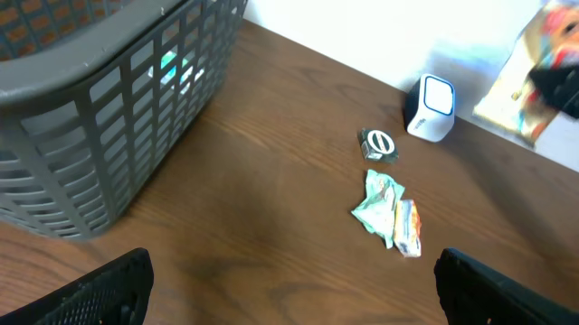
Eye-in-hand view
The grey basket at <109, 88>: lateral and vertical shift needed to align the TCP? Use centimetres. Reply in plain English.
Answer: Roughly 11.5 centimeters to the left and 3.3 centimeters up.
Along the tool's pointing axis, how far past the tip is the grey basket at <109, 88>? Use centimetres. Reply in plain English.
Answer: Estimated 11.6 centimeters.
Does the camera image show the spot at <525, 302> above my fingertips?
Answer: No.
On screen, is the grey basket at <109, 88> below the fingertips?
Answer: No.
